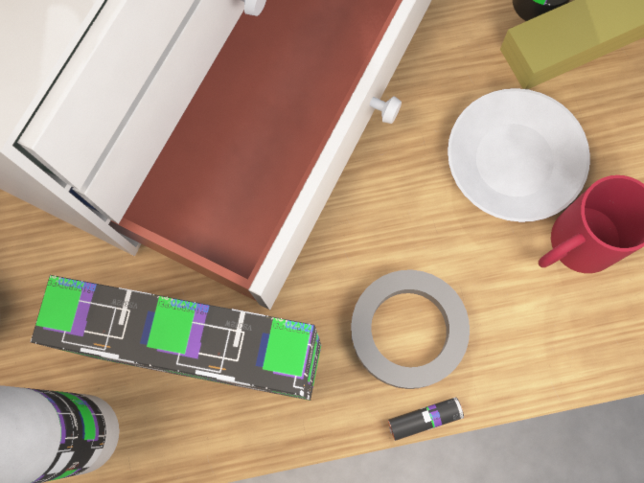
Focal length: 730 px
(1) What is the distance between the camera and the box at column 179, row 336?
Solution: ~57.5cm
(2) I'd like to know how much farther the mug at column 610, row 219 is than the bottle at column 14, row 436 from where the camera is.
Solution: ~23.2cm
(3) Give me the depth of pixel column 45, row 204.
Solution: ~68.5cm
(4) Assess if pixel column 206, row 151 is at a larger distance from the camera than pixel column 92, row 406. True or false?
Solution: true
